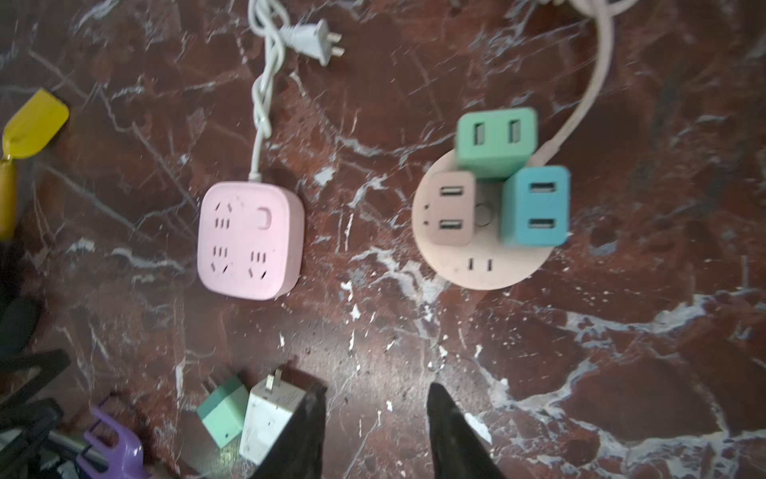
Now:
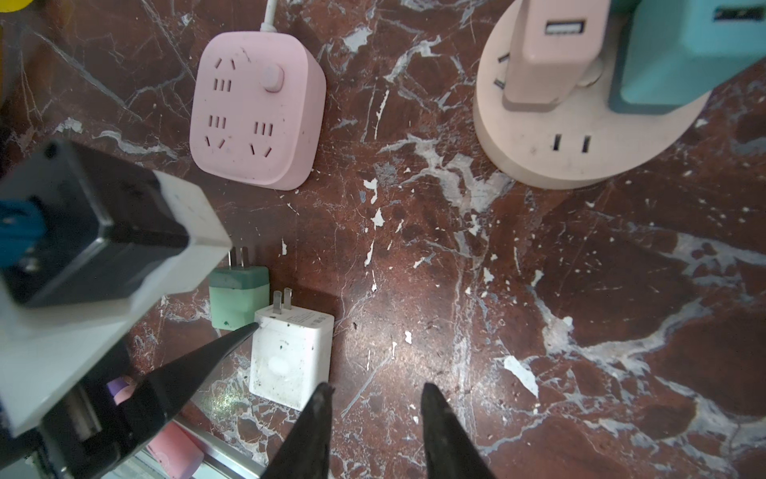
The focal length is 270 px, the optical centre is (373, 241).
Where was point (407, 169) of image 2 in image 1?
[373, 273]
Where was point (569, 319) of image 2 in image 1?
[504, 380]
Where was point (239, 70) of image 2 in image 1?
[235, 212]
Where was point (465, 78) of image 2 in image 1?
[407, 204]
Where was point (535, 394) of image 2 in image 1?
[489, 441]
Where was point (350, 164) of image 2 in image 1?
[329, 271]
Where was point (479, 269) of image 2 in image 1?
[435, 347]
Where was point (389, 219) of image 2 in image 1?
[364, 312]
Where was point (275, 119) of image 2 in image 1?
[267, 249]
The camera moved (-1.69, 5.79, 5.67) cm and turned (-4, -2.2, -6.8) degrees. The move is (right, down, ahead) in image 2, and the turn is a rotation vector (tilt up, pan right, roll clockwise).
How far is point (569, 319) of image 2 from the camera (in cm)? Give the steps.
Same point in image 1: (504, 380)
Lens distortion: small, but non-square pixels can throw off triangulation
Depth by eye ≈ 16.4 cm
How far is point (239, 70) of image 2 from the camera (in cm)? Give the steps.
Same point in image 1: (235, 212)
Lens distortion: small, but non-square pixels can throw off triangulation
Depth by eye ≈ 19.4 cm
